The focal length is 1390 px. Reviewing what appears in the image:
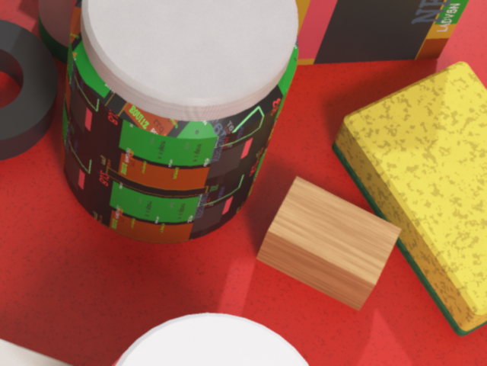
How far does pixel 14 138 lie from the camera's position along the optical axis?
586 mm

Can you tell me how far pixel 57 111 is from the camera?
615 mm

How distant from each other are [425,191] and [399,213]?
0.047 feet

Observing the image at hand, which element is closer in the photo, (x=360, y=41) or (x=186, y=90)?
(x=186, y=90)

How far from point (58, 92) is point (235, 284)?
4.63 inches

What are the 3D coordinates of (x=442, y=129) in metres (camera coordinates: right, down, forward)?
(0.087, -0.023, 0.608)

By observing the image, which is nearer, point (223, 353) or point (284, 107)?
point (223, 353)

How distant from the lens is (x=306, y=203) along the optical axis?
1.903 feet

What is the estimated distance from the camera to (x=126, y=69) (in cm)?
49.1

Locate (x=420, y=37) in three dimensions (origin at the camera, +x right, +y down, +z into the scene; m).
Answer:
(0.081, -0.066, 0.638)

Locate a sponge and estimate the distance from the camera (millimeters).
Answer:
(430, 183), 595 millimeters

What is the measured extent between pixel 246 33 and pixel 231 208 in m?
0.103

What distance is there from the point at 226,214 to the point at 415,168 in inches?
3.32

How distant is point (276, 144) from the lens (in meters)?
0.625

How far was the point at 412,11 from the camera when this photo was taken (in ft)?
2.022

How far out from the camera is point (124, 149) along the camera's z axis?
523mm

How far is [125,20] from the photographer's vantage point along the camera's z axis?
50.0 cm
